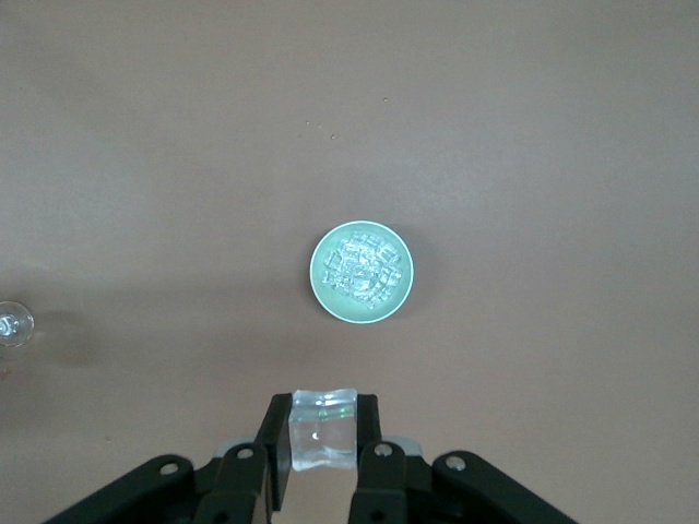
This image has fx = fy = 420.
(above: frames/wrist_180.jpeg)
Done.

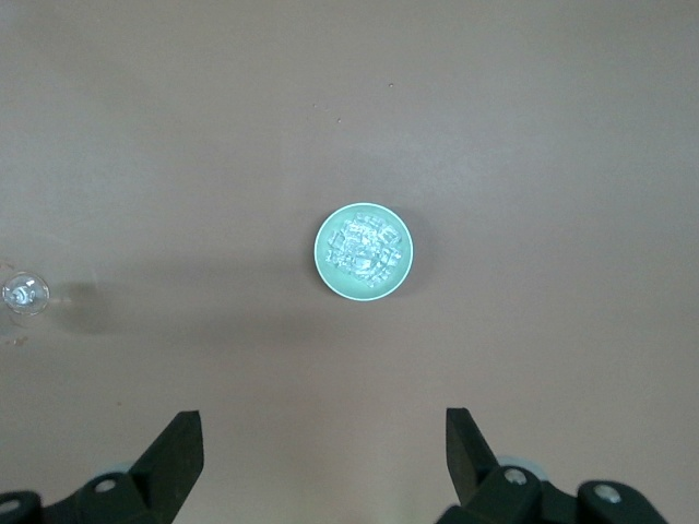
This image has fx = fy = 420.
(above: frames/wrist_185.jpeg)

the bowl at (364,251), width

approximately 5.4 in

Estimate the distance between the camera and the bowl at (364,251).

approximately 23.7 in

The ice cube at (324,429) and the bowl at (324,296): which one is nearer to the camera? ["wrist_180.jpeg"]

the ice cube

